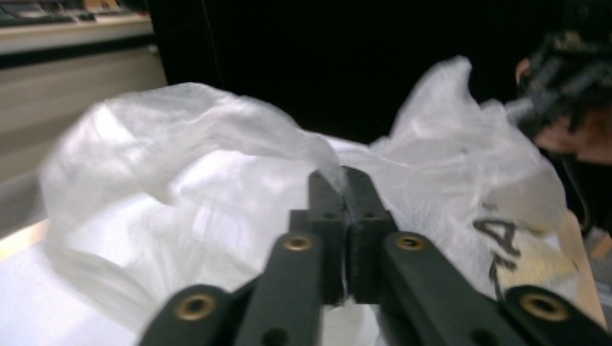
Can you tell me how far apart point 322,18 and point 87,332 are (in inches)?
32.81

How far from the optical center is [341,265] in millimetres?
82

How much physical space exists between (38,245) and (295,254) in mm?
392

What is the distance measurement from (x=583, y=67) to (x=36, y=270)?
504 mm

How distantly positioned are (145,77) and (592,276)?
5.535ft

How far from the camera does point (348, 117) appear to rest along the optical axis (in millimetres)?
945

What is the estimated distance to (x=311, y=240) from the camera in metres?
0.074

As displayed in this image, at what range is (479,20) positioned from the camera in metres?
0.678

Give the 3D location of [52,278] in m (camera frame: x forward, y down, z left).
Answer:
(0.296, 0.101, 0.241)

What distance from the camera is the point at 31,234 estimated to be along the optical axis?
0.348m

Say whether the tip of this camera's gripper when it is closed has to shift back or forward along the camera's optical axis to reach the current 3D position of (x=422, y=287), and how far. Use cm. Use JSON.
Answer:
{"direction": "back", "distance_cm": 5.6}

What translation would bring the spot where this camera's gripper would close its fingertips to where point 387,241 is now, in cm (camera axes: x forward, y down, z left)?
(-4.0, 0.8, -0.9)

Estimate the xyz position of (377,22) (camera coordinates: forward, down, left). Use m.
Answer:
(0.781, -0.378, -0.178)

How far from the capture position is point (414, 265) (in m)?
0.064

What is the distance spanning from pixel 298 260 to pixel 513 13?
2.633 ft

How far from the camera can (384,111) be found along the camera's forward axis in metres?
0.882

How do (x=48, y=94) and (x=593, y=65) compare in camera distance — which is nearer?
(x=593, y=65)

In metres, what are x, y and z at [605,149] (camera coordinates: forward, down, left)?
(0.287, -0.022, -0.276)

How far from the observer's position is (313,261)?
6.6cm

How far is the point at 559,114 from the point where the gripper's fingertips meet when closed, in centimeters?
22.0

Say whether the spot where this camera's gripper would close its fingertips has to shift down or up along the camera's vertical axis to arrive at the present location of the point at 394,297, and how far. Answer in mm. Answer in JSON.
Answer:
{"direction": "down", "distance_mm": 21}

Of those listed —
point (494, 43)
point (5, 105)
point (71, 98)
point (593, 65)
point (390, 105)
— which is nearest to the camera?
point (593, 65)

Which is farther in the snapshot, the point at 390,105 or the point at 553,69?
the point at 390,105

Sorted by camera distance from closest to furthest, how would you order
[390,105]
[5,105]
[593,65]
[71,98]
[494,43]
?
[593,65] < [494,43] < [390,105] < [5,105] < [71,98]

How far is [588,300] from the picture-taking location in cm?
29.5

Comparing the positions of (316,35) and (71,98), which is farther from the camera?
(71,98)

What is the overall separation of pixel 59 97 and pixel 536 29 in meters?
1.552
